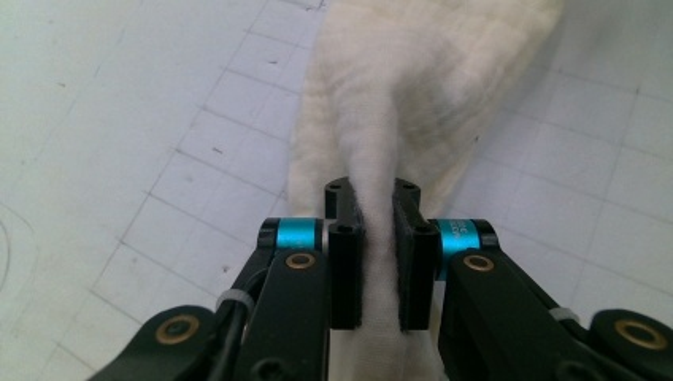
Input: Is the camera more than 15 centimeters away from the spot at pixel <505, 178>?
Output: No.
Input: please estimate depth for the spot at pixel <292, 129>
(in cm)
Output: 12.8 centimeters.
Input: Measure the spot at pixel <551, 115> to the spot at pixel <415, 35>, straight line. (in cm)
Output: 5.6 centimeters.
